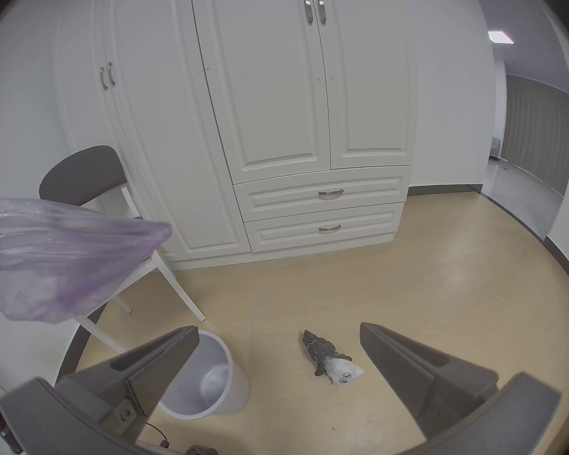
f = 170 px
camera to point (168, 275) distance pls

about 49.9cm

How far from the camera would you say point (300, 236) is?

about 85.1cm

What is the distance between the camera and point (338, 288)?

about 73.3cm

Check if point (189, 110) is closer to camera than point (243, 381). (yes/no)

no

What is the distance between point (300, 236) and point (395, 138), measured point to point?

about 60.7cm

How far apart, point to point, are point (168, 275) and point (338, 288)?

about 67.6cm

